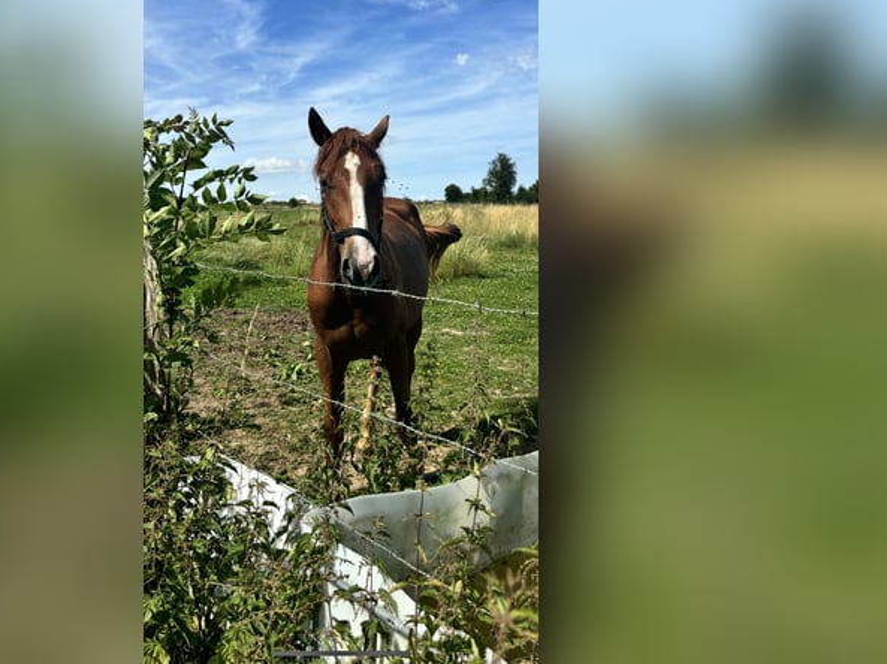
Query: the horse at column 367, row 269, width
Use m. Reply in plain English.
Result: The span of the horse at column 367, row 269 from edge to edge is 0.64 metres.
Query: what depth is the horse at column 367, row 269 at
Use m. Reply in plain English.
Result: The depth at the horse at column 367, row 269 is 4.65 metres.
